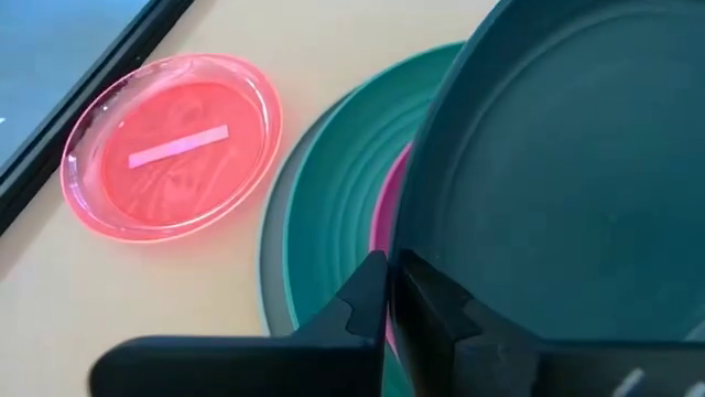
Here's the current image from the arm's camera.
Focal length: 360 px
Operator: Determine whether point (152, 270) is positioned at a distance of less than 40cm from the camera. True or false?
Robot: true
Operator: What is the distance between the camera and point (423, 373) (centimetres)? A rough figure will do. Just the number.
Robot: 8
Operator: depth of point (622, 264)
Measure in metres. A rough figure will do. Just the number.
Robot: 0.13
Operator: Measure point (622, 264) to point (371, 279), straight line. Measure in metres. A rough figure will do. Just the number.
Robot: 0.10
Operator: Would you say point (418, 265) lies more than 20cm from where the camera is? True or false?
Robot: false
